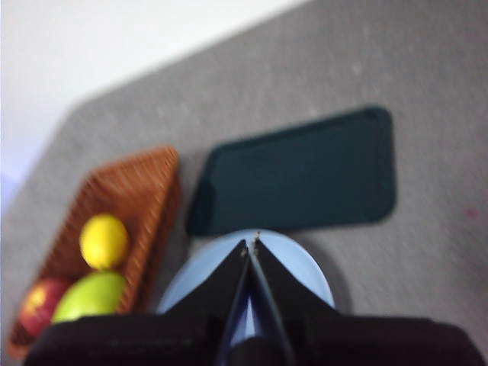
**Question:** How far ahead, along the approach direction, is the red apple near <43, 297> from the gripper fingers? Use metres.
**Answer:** That'd be 0.245 metres.

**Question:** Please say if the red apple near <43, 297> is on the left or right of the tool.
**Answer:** Left, that's it.

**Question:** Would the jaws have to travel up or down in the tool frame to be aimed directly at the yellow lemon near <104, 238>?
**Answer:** For pointing at the yellow lemon near <104, 238>, the required vertical shift in the gripper's frame is down.

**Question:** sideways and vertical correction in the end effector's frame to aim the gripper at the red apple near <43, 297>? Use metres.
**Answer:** In gripper coordinates, pointing the fingers straight at the red apple near <43, 297> calls for a shift of 0.258 metres left and 0.218 metres down.

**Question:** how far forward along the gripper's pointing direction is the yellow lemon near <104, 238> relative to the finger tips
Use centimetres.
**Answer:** 30.8 centimetres from the fingertips.

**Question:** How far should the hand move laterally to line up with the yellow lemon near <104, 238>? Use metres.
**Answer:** Around 0.199 metres left.

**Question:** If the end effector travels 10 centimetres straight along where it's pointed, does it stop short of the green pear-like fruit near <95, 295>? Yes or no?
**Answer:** yes

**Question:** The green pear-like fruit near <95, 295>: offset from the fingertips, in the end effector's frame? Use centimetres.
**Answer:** The gripper should go 17.3 centimetres left, 18.6 centimetres down and 21.0 centimetres forward.

